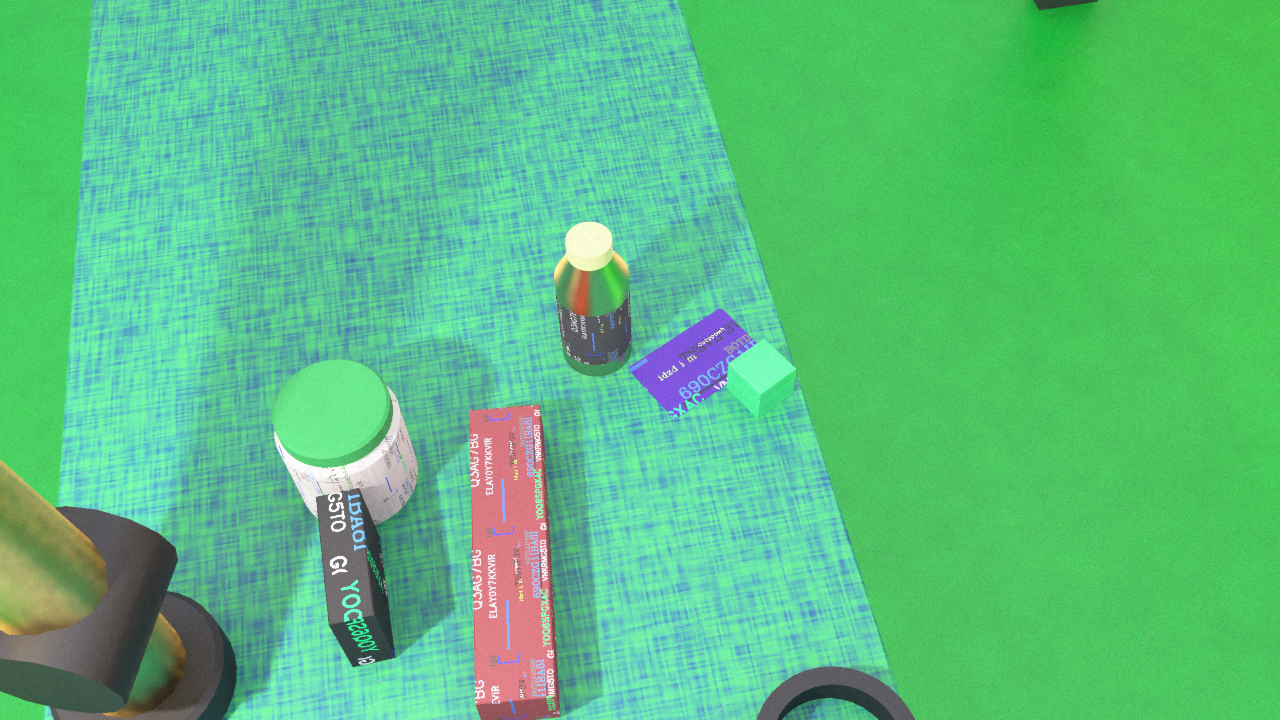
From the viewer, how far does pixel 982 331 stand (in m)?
1.735

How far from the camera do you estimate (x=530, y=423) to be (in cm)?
83.4

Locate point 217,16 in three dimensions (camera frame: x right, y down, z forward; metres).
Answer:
(-0.370, -0.301, 1.115)

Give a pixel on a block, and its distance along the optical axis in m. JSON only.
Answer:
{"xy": [761, 378], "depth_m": 0.857}

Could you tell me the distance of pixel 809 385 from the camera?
169.1 centimetres

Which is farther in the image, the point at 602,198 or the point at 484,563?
the point at 602,198

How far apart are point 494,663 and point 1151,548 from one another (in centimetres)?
107.7

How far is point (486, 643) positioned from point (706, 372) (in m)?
0.257

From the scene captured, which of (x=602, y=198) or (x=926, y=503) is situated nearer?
(x=602, y=198)

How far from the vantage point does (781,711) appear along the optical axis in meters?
0.739

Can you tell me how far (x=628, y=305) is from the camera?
0.859 metres

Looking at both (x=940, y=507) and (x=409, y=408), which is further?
(x=940, y=507)

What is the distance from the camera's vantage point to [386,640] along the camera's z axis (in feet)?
2.496

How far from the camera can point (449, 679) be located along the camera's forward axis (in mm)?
778

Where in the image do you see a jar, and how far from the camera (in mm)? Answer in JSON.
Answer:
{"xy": [345, 436], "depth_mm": 764}

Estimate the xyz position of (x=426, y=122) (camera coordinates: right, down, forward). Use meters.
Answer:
(-0.175, -0.194, 1.040)

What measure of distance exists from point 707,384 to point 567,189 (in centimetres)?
21.1

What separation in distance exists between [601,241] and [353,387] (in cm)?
18.0

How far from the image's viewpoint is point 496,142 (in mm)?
1026
